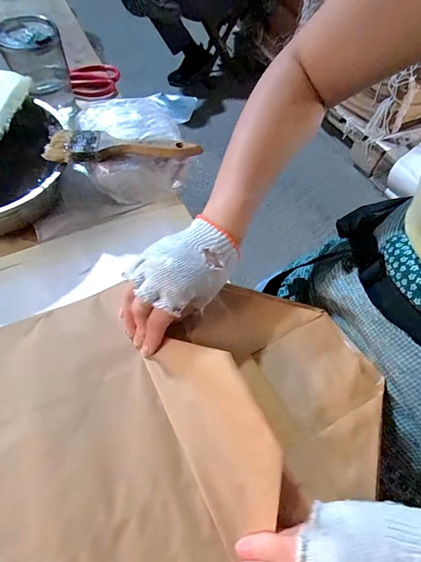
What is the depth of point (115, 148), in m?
0.358
